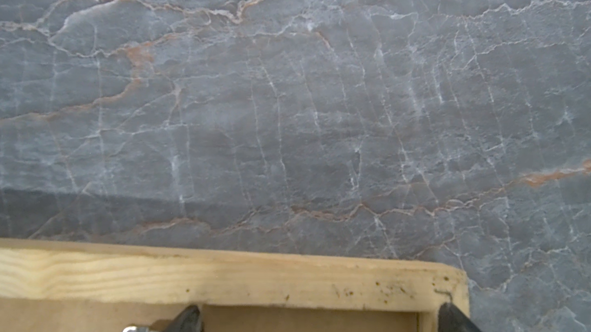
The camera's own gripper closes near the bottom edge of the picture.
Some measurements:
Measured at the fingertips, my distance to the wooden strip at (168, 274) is 5.1 cm.
